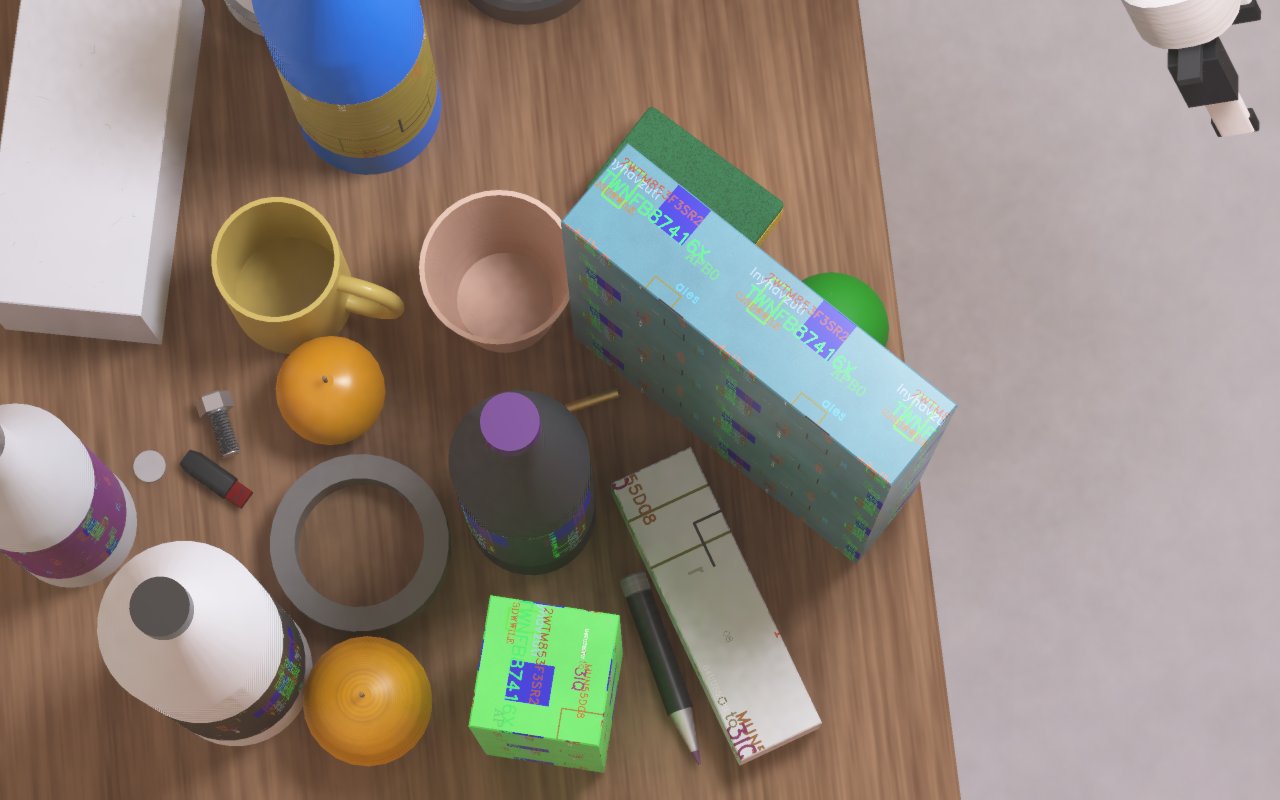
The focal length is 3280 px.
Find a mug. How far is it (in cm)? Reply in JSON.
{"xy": [290, 276], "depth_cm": 196.6}
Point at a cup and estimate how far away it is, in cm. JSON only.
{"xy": [496, 269], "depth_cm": 196.6}
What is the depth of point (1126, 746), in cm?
262.3
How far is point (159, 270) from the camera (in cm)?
192.9
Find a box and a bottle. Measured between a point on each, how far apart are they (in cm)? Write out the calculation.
Box: pixel (747, 355), depth ≈ 166.1 cm
Bottle: pixel (203, 643), depth ≈ 165.5 cm
Difference in the image plane ≈ 31.1 cm
Depth difference = 166.1 - 165.5 = 0.6 cm
Straight-line distance = √(difference in the image plane² + depth difference²) = √(31.1² + 0.6²) = 31.1 cm
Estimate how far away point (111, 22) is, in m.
1.91
